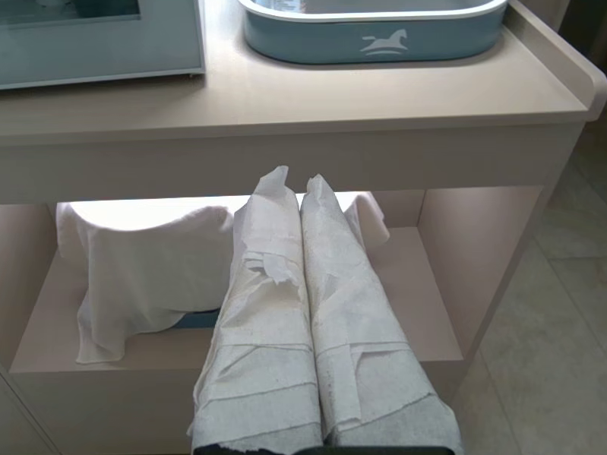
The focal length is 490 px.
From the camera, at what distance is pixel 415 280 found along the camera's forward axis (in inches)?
40.39

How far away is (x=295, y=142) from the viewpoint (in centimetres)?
54.2

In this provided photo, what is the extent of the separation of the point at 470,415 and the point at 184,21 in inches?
44.60

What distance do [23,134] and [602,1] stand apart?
2.550 metres

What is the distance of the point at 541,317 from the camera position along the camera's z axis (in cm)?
146.5

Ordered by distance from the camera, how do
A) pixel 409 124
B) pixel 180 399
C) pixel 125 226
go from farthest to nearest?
pixel 180 399 > pixel 125 226 > pixel 409 124

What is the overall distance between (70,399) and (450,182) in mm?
794

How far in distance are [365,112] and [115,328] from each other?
60.4 centimetres

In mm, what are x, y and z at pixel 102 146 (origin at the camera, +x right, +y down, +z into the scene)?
(-221, -89, 524)

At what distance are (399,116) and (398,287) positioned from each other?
53.5 centimetres

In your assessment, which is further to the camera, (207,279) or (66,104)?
(207,279)

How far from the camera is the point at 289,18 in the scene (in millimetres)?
598

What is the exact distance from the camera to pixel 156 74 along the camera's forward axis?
1.876ft

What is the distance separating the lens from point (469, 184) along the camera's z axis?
0.622 meters

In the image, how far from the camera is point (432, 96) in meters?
0.575

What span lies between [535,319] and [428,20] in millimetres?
1119

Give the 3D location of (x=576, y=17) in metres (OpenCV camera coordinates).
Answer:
(1.197, -0.930, 2.320)

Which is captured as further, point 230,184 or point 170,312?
point 170,312

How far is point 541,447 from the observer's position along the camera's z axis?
1.211 meters

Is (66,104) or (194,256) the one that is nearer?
(66,104)

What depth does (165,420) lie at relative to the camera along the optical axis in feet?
3.237

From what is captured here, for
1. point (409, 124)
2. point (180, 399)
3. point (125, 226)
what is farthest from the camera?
point (180, 399)

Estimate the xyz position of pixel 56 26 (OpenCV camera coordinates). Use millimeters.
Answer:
(-270, -221, 518)
